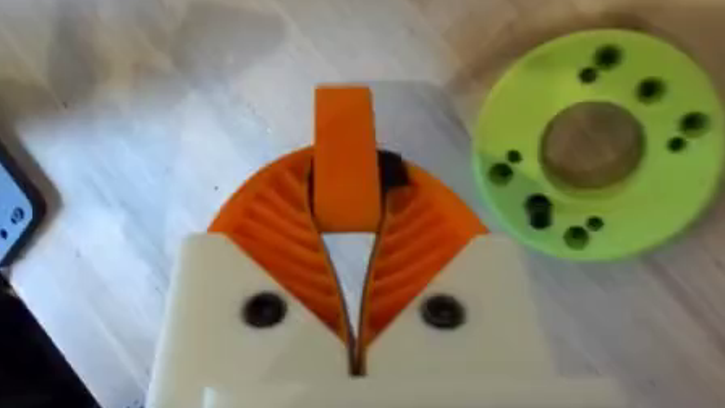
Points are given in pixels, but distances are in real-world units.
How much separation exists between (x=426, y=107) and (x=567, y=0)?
2.86 inches

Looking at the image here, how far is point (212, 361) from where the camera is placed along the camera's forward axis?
132 mm

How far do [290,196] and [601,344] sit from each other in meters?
0.165

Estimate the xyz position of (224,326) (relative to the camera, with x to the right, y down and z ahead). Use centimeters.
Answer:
(-3.2, 2.8, 13.8)

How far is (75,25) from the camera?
328 mm

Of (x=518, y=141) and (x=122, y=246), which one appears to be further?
(x=122, y=246)

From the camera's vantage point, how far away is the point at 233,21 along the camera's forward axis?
29.2 centimetres

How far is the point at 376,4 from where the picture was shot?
26.5 centimetres

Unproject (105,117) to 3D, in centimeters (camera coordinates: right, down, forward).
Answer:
(-14.8, -5.0, 33.4)

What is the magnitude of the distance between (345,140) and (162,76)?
0.562 ft

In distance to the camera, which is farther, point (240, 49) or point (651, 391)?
point (240, 49)

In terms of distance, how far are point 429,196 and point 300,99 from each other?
13.1 cm

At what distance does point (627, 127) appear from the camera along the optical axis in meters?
0.238

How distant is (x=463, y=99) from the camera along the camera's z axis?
0.261m

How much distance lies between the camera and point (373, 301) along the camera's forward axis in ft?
0.520

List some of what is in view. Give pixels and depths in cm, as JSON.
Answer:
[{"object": "green disc", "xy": [599, 143], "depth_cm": 24.2}]

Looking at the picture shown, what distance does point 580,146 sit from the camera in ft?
0.804

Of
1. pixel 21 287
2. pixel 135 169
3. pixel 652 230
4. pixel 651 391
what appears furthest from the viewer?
pixel 21 287
